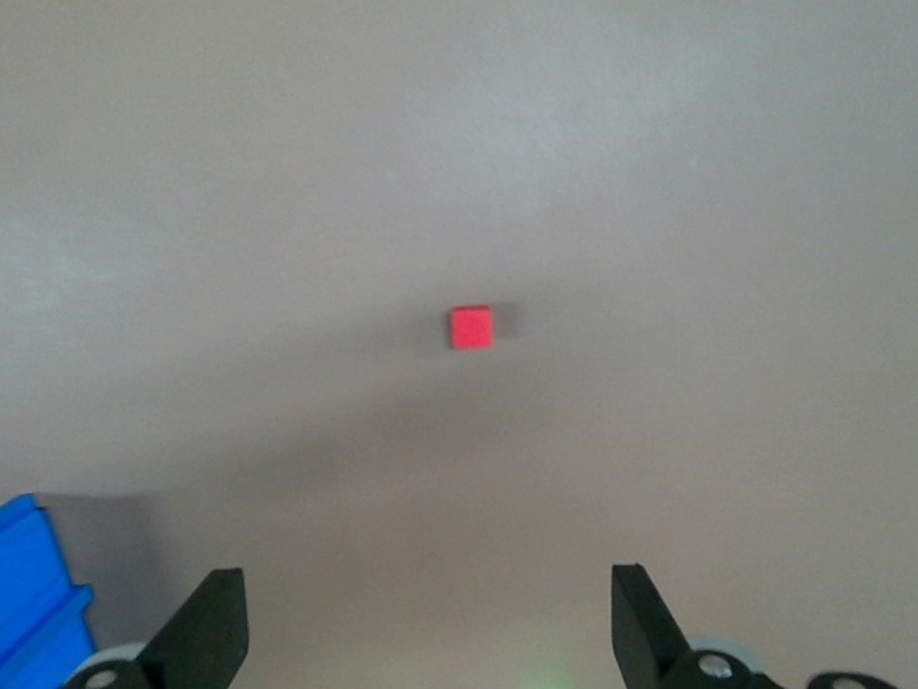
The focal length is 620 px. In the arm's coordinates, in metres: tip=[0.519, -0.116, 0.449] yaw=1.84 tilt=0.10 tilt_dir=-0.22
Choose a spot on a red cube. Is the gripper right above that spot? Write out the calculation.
Red cube: at (469, 322)
Going straight down, the gripper lands at: (476, 318)
Offset right in the picture ≈ -0.007 m
Offset up in the picture ≈ -0.003 m
Picture right, in the arm's axes = (cos(yaw), sin(yaw)) = (cos(1.84), sin(1.84)) = (-0.266, 0.964)
Picture up, in the arm's axes = (-sin(yaw), cos(yaw)) = (-0.964, -0.266)
Move = offset right * picture right + offset up * picture up = -0.007 * (-0.266, 0.964) + (-0.003) * (-0.964, -0.266) = (0.005, -0.006) m
Goal = tip + move = (0.519, -0.116) + (0.005, -0.006) = (0.524, -0.122) m
Distance to move = sqrt(0.005^2 + (-0.006)^2) = 0.008 m
Lined up (within 0.02 m)? 0.008 < 0.02, so yes
